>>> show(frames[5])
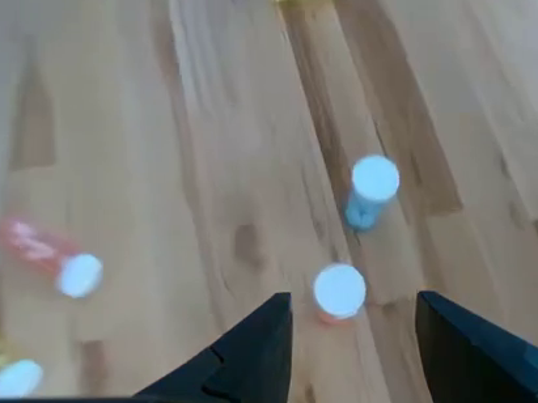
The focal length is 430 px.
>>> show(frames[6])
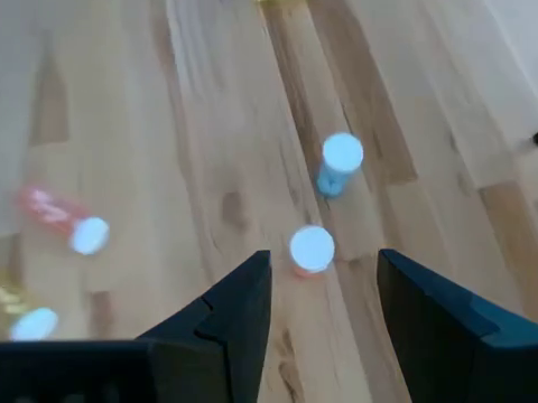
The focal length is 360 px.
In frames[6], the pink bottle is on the left.
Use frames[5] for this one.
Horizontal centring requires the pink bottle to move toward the right.
